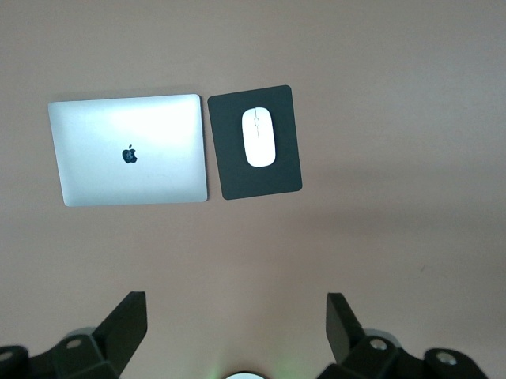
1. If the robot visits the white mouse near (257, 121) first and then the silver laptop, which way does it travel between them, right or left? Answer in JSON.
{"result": "left"}
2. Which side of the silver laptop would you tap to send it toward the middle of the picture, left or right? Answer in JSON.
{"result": "left"}
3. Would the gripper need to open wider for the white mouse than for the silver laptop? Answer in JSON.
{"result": "no"}
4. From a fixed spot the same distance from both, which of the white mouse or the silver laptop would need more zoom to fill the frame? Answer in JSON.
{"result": "the white mouse"}
